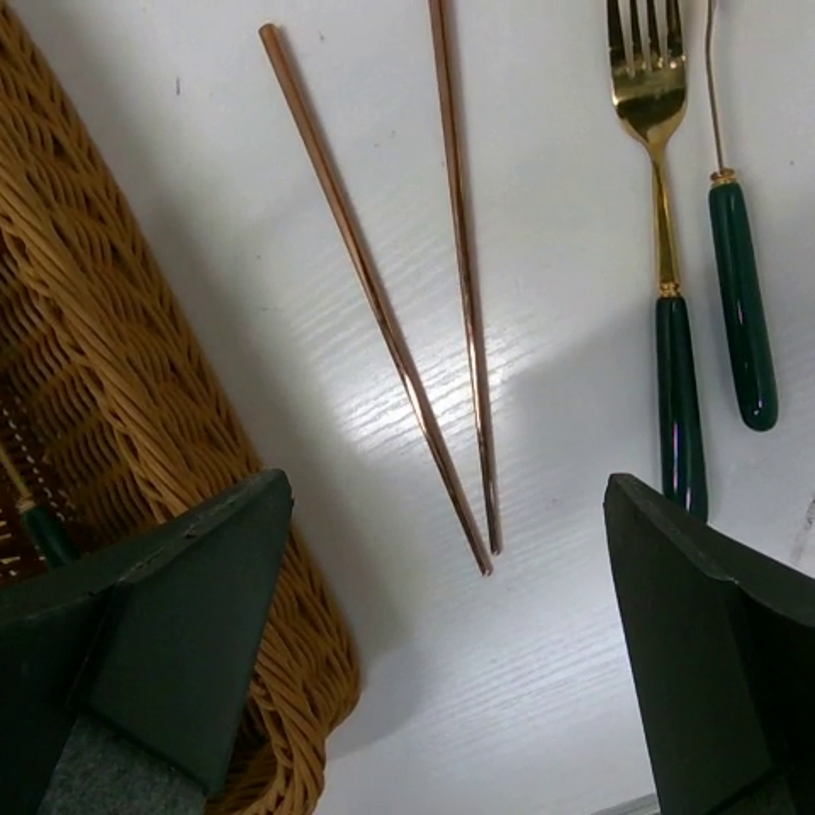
Q: Sliding the camera sideways to get the dark green handle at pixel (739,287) out of the shot quickest, which way should it move, left or right?
A: Left
Q: Were the dark green handle moved across to the gripper's other side, would it appear left of the gripper in the image?
A: Yes
